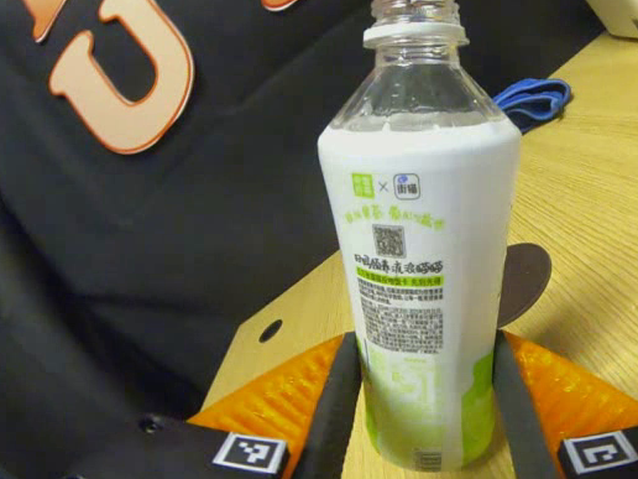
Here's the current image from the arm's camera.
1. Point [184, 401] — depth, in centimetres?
about 73.4 cm
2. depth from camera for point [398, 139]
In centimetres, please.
about 8.7 cm
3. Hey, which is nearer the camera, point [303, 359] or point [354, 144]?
point [354, 144]
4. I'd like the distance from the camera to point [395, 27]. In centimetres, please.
about 9.0 cm
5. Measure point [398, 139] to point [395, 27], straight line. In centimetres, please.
about 3.8 cm
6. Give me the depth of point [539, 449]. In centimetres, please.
about 7.2 cm
